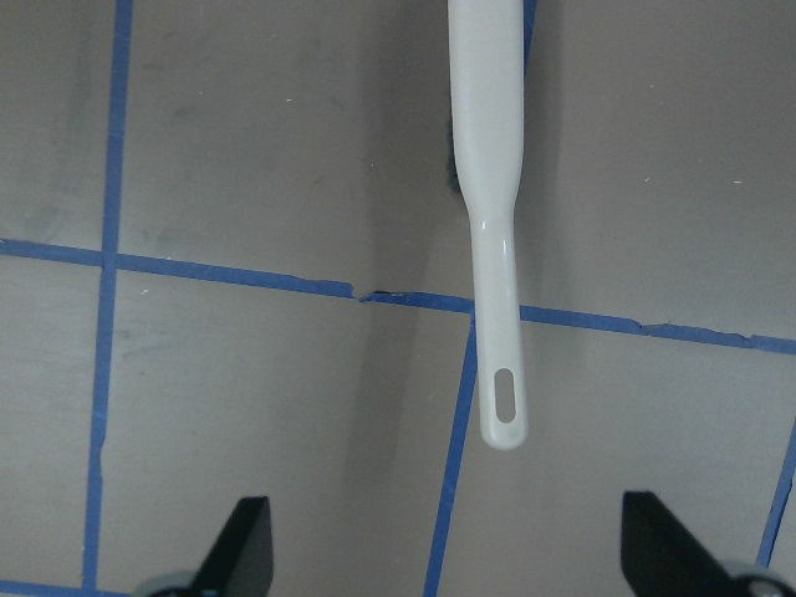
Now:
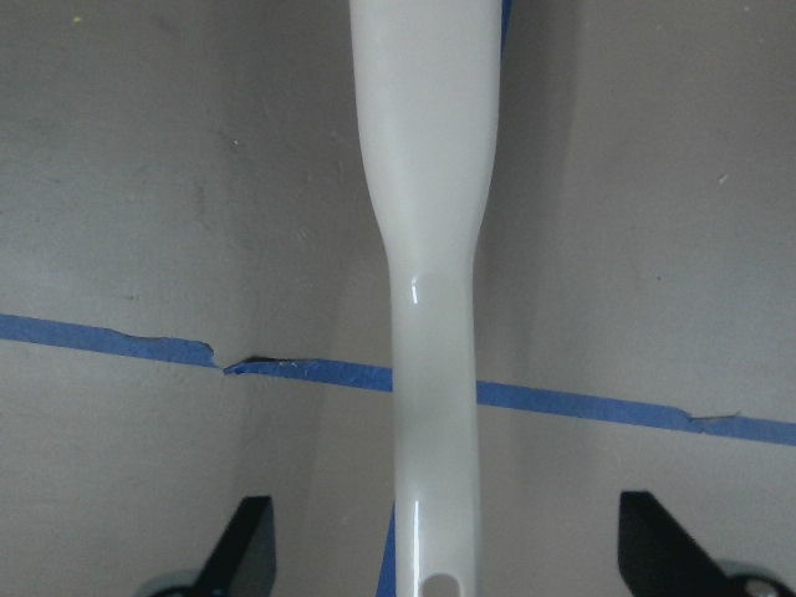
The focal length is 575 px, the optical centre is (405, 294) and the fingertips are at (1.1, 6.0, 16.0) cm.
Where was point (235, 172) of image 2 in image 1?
[371, 181]
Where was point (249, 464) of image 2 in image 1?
[372, 361]
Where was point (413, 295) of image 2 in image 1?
[484, 232]
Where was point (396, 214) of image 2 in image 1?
[473, 185]
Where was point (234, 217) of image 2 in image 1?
[369, 207]
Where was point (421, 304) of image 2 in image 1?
[488, 237]
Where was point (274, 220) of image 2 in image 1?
[392, 208]
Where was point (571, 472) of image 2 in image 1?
[569, 361]
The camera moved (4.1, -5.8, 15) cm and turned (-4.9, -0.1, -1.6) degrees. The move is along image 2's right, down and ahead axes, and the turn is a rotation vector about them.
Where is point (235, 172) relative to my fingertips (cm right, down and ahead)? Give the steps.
Match in image 1: (371, 181)
Lens distortion: small
Corrected for the turn = (371, 181) rotated by (4.9, 0.1, 1.6) degrees = (375, 128)
Parallax in x = 375 - 235 = 140 px
Pixels from centre = 375 - 405 = -30 px
Depth = (focal length × move right - pixels from centre × move ahead) / parallax = (575 × 4.1 - (-30) × 15) / 140 = (2357.5 - (-450)) / 140 = 2807.5 / 140 = 20.1 cm
Right of the camera = (x - centre x) × depth / focal length = (235 - 405) × 20.1 / 575 = -5.9 cm
Down from the camera = (y - centre y) × depth / focal length = (172 - 294) × 20.1 / 575 = -4.3 cm
Offset = (right, down, depth) - fingertips = (-5.9, -4.3, 20.1) - (1.1, 6.0, 16.0) = (-7.0, -10.3, 4.1) cm
Would the fingertips close on that exact spot? no
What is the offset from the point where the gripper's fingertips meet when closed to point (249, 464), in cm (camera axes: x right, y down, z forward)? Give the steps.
Match in image 1: (372, 361)
Lens distortion: small
Corrected for the turn = (372, 361) rotated by (4.9, 0.1, 1.6) degrees = (372, 311)
Parallax in y = 311 - 464 = -153 px
Pixels from centre = 311 - 294 = 17 px
Depth = (focal length × move down - pixels from centre × move ahead) / parallax = (575 × (-5.8) - 17 × 15) / (-153) = (-3335 - 255) / (-153) = -3590 / (-153) = 23.5 cm
Right of the camera = (x - centre x) × depth / focal length = (249 - 405) × 23.5 / 575 = -6.4 cm
Down from the camera = (y - centre y) × depth / focal length = (464 - 294) × 23.5 / 575 = 6.9 cm
Offset = (right, down, depth) - fingertips = (-6.4, 6.9, 23.5) - (1.1, 6.0, 16.0) = (-7.5, 0.9, 7.5) cm
Would the fingertips close on that exact spot? no
